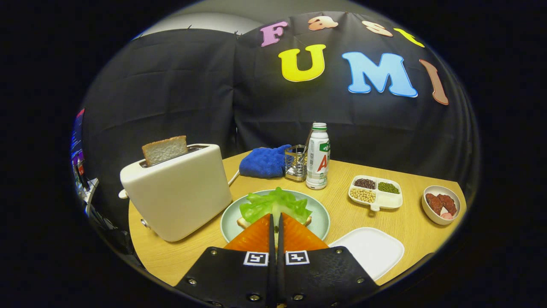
(1) Less than 20 inches from the camera: is that where point (219, 85) is?
Solution: Nope
(2) Camera distance of the blue mitt seen at (265, 161), in inches? Round it.
Solution: The blue mitt seen at (265, 161) has a depth from the camera of 18 inches.
(3) Where along the depth axis is the cream toaster seen at (179, 192), counting from the camera, in inches? Round it.
Solution: The cream toaster seen at (179, 192) sits 7 inches from the camera.
(4) In this image, which is closer: the pale green plate seen at (320, 214) or the small metal holder seen at (295, 162)?
Solution: Checking the pale green plate seen at (320, 214) against the small metal holder seen at (295, 162), the one with less depth is the pale green plate.
(5) The white drink bottle seen at (318, 156) — depth, in inches? Round it.
Solution: The camera's distance to the white drink bottle seen at (318, 156) comes out to 14 inches.
